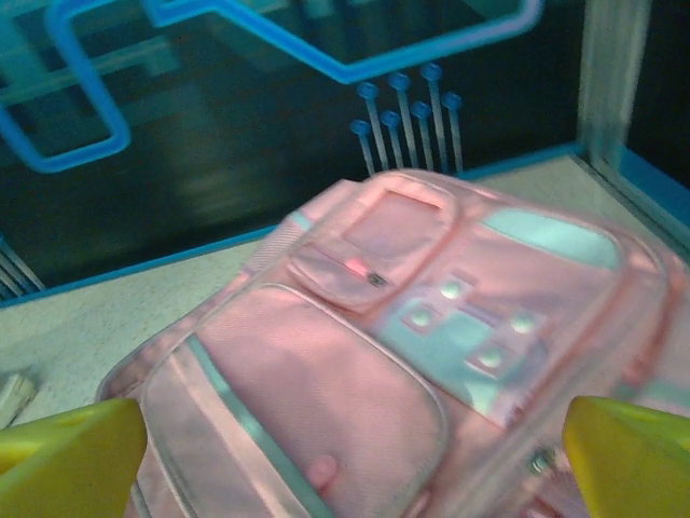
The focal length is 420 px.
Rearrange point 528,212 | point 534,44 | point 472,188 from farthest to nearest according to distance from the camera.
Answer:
point 534,44
point 472,188
point 528,212

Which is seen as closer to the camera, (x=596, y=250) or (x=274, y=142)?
(x=596, y=250)

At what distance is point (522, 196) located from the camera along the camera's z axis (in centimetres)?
46.6

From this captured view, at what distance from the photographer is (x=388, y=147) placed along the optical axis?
527 mm

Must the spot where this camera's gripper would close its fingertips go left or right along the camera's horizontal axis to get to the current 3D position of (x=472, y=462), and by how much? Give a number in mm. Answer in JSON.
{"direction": "right", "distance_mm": 65}

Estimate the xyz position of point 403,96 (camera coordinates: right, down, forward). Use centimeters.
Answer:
(6.6, -19.4, 49.0)

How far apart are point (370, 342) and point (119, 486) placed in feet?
0.712

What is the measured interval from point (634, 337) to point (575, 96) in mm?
364

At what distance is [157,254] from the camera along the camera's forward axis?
594 mm

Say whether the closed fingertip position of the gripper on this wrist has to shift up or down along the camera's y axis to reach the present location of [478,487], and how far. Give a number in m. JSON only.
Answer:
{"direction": "down", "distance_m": 0.079}

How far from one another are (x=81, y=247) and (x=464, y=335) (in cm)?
53.6

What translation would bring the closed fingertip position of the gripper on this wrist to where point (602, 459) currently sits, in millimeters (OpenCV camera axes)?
(48, 3, -12)

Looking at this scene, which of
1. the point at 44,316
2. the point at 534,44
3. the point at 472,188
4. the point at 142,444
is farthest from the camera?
the point at 44,316

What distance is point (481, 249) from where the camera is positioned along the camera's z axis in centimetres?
33.6

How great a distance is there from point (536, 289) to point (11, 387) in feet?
1.633

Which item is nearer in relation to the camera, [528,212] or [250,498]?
[250,498]

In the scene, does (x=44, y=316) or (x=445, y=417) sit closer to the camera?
(x=445, y=417)

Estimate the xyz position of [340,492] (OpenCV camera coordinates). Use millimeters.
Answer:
(-3, 123, 226)

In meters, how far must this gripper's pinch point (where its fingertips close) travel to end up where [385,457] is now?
0.159

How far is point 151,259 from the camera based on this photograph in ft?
1.959

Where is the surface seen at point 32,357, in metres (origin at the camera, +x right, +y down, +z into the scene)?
(-0.357, 0.107, 0.475)

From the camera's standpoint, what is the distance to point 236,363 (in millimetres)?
314

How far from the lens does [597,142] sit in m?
0.507

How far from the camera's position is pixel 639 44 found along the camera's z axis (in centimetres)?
42.9

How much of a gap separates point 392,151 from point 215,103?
0.219 meters

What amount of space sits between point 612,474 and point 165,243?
0.593 meters

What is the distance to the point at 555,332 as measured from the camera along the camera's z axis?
262mm
